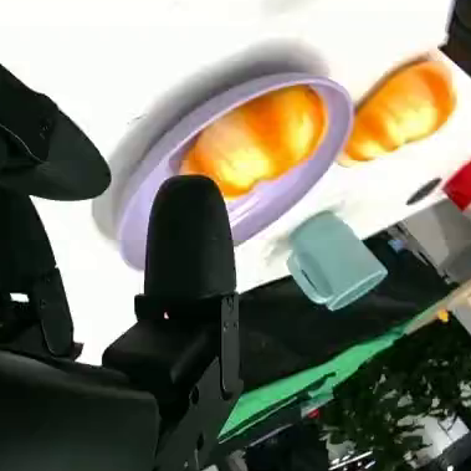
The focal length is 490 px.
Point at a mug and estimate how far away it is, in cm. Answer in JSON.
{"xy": [333, 267], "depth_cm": 53.4}
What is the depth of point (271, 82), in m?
0.27
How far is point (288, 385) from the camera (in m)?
1.04
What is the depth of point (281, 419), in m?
1.48
